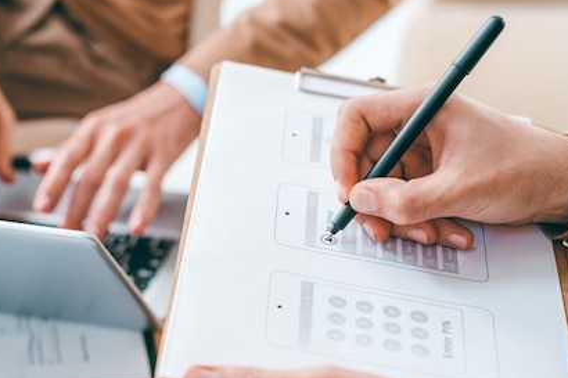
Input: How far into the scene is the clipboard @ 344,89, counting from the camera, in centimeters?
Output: 74.7 centimeters
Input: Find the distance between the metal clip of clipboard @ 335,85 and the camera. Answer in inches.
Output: 29.5 inches
